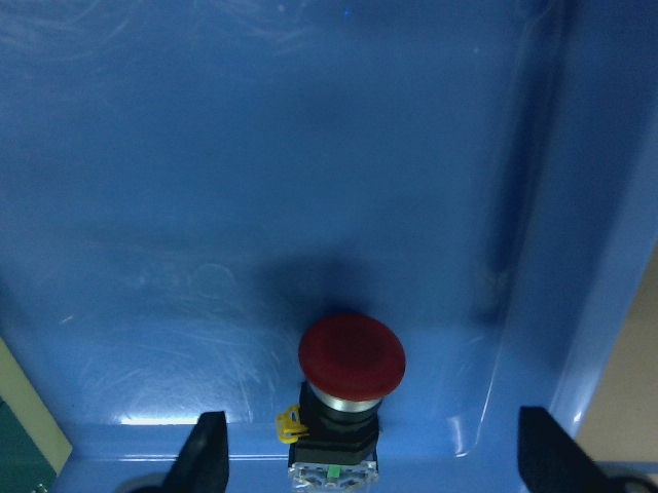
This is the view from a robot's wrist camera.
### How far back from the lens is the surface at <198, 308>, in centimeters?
About 18.3 cm.

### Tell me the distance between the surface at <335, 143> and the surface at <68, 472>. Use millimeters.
About 206 mm.

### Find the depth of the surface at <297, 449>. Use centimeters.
Close to 18.2 cm.

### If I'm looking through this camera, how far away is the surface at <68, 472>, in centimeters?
22.6 cm from the camera.

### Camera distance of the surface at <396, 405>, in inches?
8.4 in from the camera.

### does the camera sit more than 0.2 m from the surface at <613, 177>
No.

